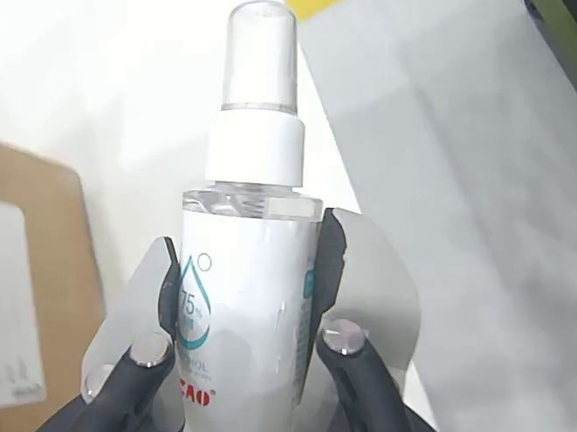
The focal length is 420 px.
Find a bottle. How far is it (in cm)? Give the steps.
Position in the image: (249, 239)
Opposite edges: (181, 254), (313, 268)
Span in pixels = √((313 - 181)² + (268 - 254)²) = 133 px
True span ≈ 3.5 cm
Distance from the camera = focal length · true span / span in pixels = 420 · 3.5 / 133 = 11.1 cm
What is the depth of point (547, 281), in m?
0.738
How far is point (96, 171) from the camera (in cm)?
35.1
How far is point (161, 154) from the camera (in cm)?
32.7
